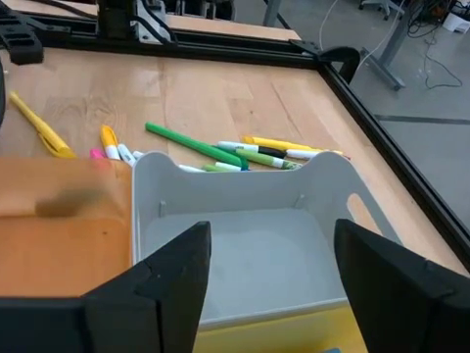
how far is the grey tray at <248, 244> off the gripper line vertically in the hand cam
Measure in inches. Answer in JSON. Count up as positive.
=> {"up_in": -4.3}
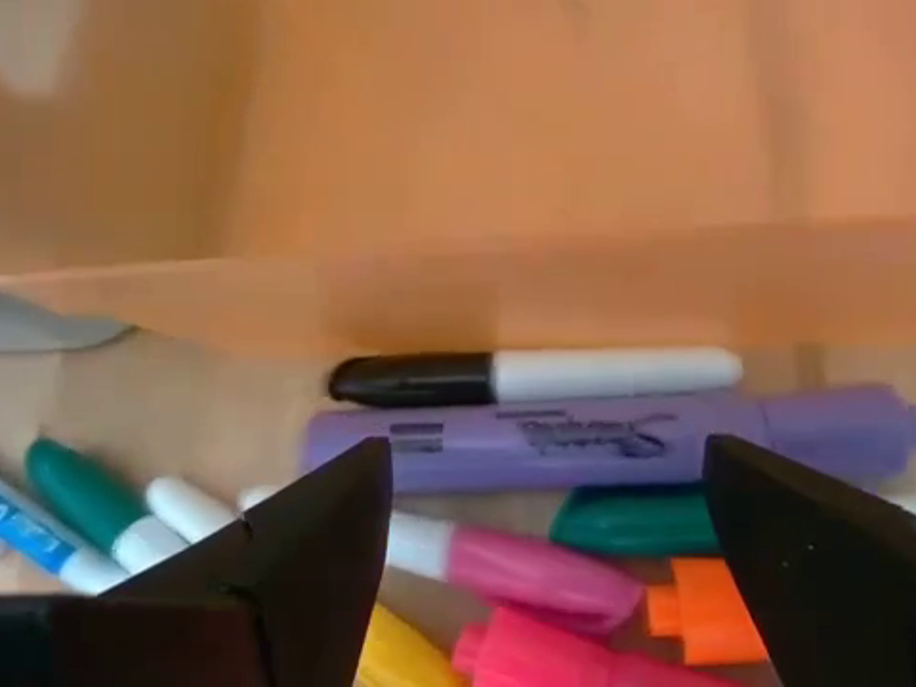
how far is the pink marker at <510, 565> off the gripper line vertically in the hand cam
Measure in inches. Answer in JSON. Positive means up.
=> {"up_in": -1.0}
